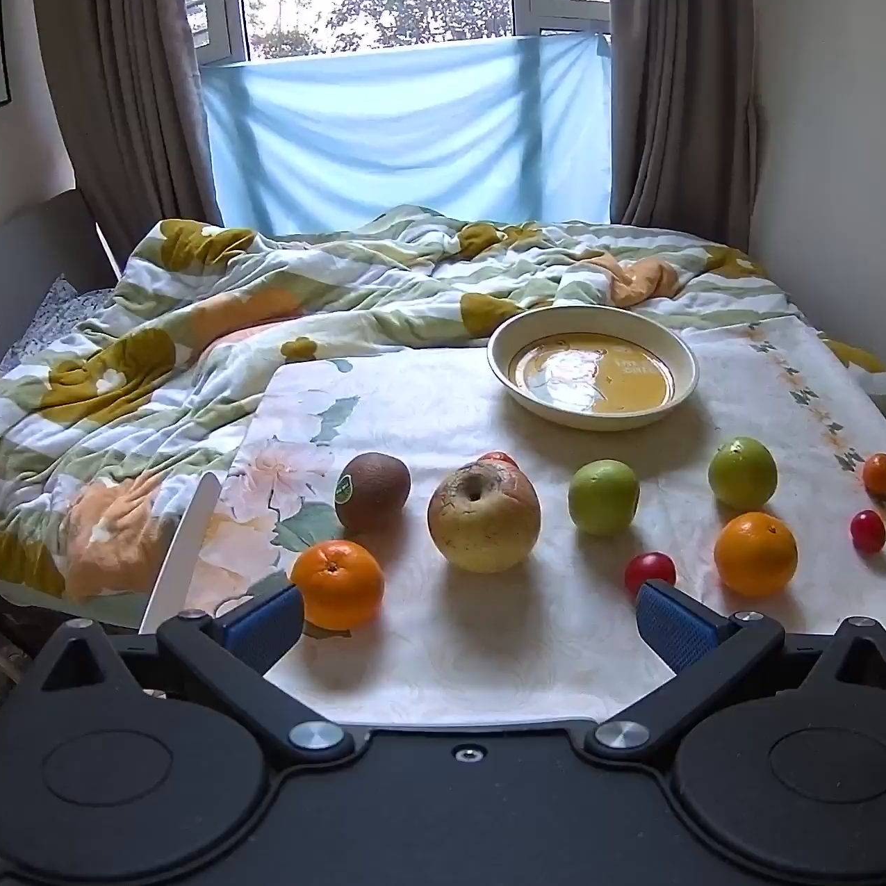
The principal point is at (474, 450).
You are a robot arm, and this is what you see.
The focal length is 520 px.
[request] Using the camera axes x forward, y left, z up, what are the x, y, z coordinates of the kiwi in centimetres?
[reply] (34.6, 6.4, -1.0)
